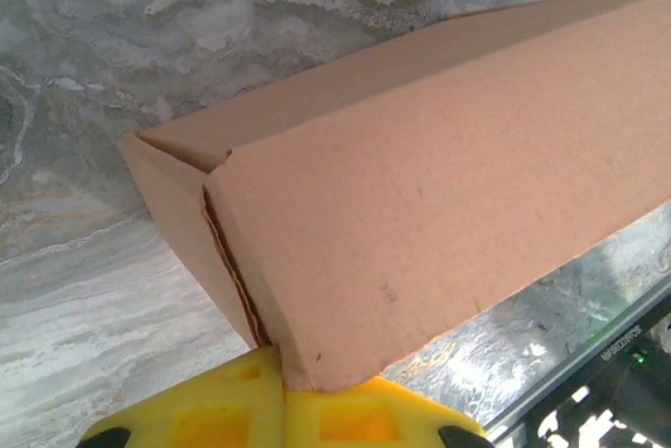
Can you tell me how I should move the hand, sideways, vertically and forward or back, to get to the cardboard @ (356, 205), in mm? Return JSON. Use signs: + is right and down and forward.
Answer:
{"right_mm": 12, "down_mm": -35, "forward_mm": 3}
